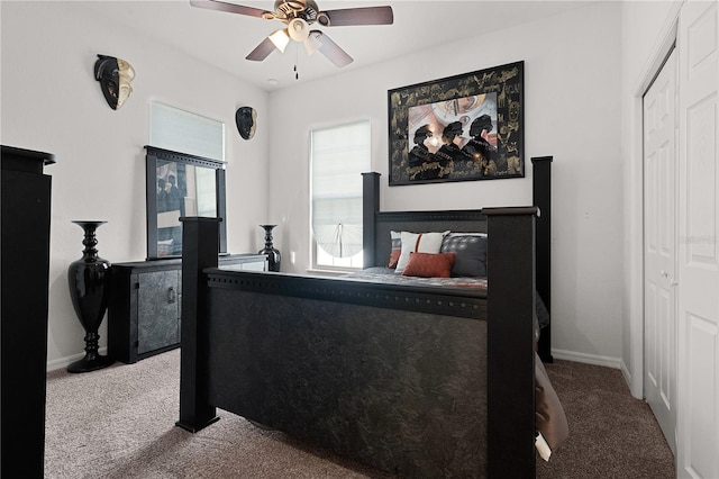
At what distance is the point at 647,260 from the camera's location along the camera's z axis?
2.40m

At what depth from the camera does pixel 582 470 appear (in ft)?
5.57

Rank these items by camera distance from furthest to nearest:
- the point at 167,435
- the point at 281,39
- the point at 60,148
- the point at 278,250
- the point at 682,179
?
the point at 278,250 → the point at 60,148 → the point at 281,39 → the point at 167,435 → the point at 682,179

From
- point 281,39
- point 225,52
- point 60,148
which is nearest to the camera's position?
point 281,39

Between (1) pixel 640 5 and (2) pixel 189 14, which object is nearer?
(1) pixel 640 5

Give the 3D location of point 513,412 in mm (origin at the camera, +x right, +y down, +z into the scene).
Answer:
(501, 559, 1210)

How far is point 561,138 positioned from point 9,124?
442 centimetres

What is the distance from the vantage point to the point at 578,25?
10.6 ft

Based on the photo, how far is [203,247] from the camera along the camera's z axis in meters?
2.03

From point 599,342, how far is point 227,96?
4.67 metres

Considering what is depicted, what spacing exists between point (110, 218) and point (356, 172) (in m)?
2.56

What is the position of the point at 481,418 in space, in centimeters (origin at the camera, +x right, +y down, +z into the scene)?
(42, 62, 129)

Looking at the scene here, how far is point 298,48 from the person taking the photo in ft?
12.9

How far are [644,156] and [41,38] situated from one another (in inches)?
180

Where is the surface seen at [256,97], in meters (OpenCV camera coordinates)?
(-1.36, -1.88, 4.94)

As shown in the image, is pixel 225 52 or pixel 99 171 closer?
pixel 99 171

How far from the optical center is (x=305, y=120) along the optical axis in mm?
4836

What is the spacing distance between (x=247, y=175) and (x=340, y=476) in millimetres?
3915

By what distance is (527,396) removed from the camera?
47.0 inches

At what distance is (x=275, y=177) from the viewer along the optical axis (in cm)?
508

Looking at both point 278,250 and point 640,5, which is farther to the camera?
point 278,250

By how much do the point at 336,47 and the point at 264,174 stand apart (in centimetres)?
265

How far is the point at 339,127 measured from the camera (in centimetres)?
461
